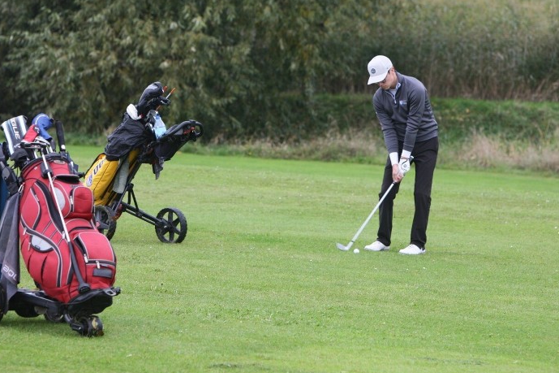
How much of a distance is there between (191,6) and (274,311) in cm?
4743

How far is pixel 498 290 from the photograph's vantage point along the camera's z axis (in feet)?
64.5

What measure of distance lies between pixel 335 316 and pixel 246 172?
2664 cm

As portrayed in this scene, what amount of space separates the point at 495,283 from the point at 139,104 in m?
4.44

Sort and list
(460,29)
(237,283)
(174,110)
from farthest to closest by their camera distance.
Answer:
(460,29)
(174,110)
(237,283)

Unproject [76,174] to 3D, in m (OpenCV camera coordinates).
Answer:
(-1.35, -0.08, 14.67)

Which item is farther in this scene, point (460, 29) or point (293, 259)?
point (460, 29)

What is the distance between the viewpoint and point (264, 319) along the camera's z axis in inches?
617

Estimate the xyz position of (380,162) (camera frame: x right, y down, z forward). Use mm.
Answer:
(2452, -569, 53417)

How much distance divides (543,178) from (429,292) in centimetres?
3093

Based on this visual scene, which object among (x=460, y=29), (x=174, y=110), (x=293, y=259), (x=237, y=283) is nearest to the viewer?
(x=237, y=283)

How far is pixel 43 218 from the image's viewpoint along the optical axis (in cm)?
1420

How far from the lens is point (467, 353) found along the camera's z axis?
46.2 feet

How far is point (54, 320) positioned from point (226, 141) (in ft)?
168

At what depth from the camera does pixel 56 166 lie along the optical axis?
14642 mm

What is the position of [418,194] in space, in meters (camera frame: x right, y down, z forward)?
(1.50, 0.09, 23.96)

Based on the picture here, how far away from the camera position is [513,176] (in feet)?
163

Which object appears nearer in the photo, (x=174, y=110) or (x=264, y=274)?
(x=264, y=274)

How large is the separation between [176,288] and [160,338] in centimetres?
411

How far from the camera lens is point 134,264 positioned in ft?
67.5

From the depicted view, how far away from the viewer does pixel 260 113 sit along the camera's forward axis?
72.2 meters

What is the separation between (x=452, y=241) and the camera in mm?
26993

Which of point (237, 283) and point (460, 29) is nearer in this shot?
point (237, 283)
